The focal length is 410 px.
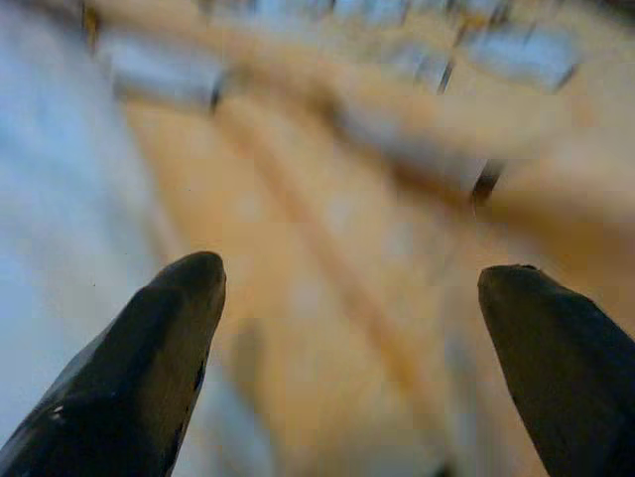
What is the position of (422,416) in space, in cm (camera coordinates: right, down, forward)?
(4.0, 7.0, 15.8)

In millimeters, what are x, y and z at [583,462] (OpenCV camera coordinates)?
(42, 36, 65)

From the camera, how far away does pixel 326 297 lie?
0.579 ft

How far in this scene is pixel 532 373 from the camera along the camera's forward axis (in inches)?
3.13

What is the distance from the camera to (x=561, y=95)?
0.248m

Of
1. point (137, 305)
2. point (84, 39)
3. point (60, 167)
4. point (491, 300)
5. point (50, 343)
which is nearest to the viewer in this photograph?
point (137, 305)

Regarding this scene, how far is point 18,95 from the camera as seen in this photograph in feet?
0.718

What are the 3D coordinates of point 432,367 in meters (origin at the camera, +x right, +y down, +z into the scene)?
(0.046, 0.053, 0.166)

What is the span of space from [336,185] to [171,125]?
103 mm

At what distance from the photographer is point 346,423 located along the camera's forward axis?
0.154 meters

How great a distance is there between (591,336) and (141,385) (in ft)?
0.239

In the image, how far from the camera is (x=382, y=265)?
0.184 metres

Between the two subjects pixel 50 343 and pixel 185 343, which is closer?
pixel 185 343

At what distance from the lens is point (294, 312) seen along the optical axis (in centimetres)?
17.3

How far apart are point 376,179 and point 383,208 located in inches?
0.64

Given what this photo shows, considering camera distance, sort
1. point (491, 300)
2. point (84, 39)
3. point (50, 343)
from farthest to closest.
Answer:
point (84, 39) > point (50, 343) > point (491, 300)

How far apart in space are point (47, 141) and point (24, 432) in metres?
0.193

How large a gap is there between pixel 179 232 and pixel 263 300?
2.10 inches

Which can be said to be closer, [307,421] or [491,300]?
[491,300]

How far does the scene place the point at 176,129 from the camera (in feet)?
0.736

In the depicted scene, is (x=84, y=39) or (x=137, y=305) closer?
(x=137, y=305)

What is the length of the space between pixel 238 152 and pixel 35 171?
0.096 m

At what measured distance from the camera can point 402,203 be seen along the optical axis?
197 mm
